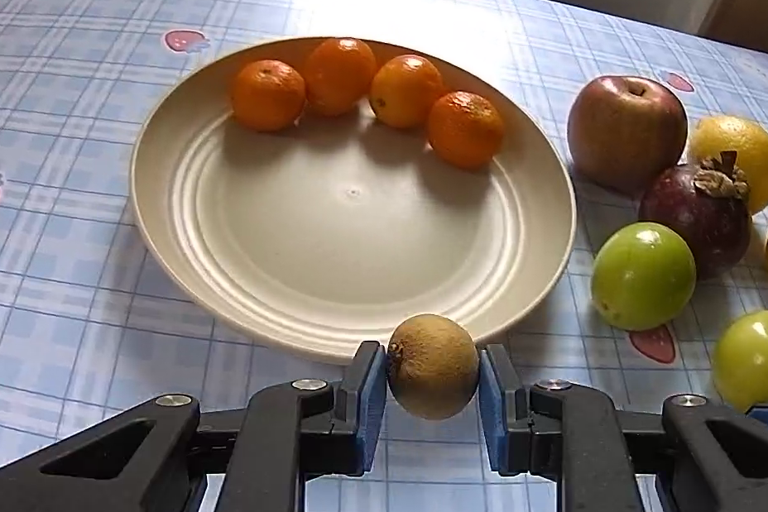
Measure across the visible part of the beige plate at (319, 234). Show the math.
Physical span ≈ 18.4 cm
Edge pixels: (131, 166), (571, 241)
Span in the image = √((571 - 131)² + (241 - 166)²) = 446 px
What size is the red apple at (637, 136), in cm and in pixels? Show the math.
Physical span ≈ 6.1 cm
Edge pixels: (570, 112), (681, 152)
Span in the image = √((681 - 570)² + (152 - 112)²) = 118 px
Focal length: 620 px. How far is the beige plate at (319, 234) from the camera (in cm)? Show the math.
Distance from the camera = focal length · physical span / span in the image = 620 · 18.4 / 446 = 25.6 cm
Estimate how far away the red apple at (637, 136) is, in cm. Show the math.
Distance from the camera = focal length · physical span / span in the image = 620 · 6.1 / 118 = 32.1 cm
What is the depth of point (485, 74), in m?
0.38
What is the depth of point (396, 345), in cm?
14.4
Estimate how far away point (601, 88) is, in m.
0.30
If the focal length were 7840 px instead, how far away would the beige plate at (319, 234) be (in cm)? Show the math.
Distance from the camera = focal length · physical span / span in the image = 7840 · 18.4 / 446 = 323.4 cm
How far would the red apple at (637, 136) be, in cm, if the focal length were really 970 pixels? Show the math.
Distance from the camera = focal length · physical span / span in the image = 970 · 6.1 / 118 = 50.1 cm
